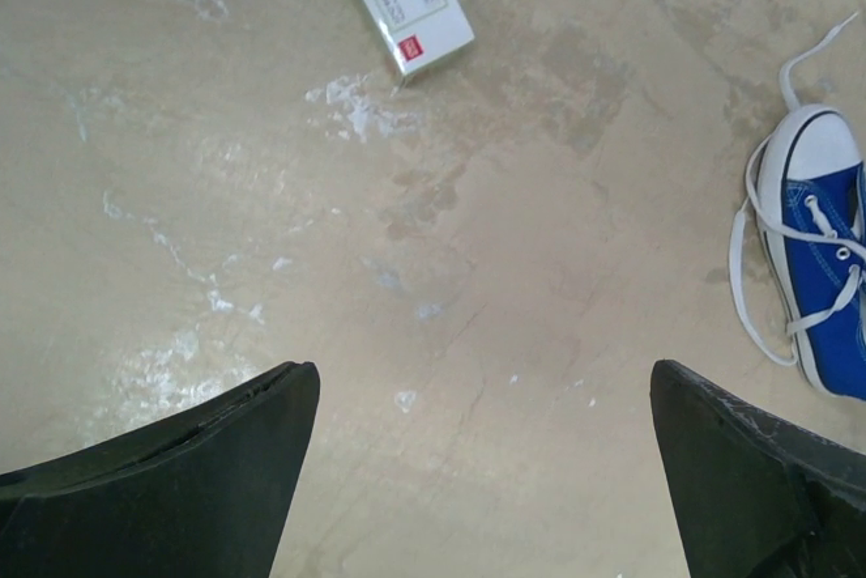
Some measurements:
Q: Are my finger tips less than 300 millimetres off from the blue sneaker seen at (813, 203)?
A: no
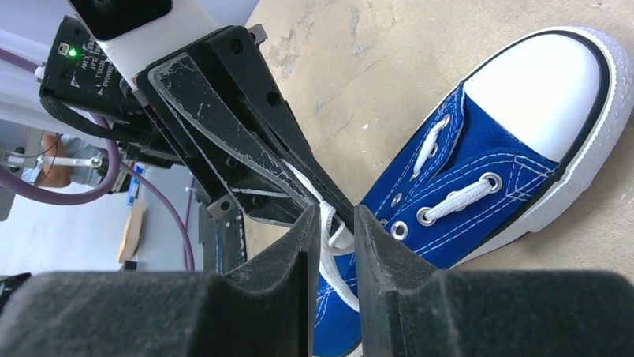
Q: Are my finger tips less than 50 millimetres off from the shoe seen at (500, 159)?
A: no
